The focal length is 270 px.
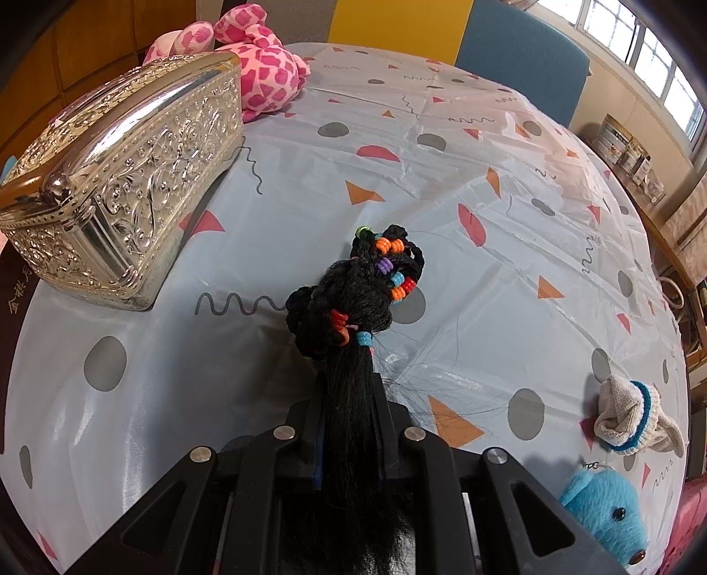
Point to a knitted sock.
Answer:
(632, 416)

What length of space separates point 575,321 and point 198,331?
0.256 metres

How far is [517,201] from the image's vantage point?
0.209 m

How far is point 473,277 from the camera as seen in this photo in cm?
16.2

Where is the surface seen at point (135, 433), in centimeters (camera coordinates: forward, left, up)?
(9.2, 10.3, -6.1)

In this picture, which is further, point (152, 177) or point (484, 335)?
point (484, 335)

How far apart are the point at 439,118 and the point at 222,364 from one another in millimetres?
364

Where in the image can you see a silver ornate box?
[119,190]

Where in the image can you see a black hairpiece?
(354, 310)

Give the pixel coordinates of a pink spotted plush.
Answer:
(261, 71)

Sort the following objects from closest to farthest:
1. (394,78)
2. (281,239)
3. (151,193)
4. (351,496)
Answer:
(351,496) → (151,193) → (281,239) → (394,78)

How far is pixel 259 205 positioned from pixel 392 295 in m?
0.114

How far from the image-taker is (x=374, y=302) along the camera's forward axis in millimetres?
113

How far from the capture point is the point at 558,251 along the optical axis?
18.9cm

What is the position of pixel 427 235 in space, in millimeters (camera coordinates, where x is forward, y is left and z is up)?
(174, -54, 50)

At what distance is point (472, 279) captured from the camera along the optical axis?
16.1 cm

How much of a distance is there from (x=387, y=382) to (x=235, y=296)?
3.52 inches

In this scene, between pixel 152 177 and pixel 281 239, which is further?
pixel 281 239

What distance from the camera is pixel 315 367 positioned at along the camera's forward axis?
12.4cm

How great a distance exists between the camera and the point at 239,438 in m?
0.102

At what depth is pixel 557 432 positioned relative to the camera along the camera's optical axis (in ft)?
0.383
